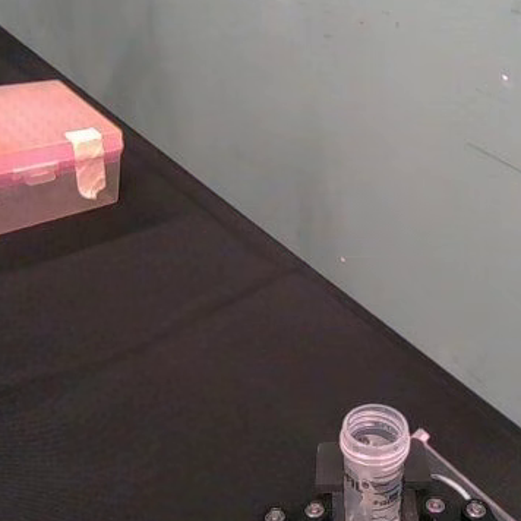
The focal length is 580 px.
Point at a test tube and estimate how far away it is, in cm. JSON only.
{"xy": [373, 432], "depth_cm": 15.0}
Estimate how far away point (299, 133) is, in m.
0.844
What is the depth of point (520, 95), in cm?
61.9
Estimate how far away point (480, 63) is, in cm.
63.4
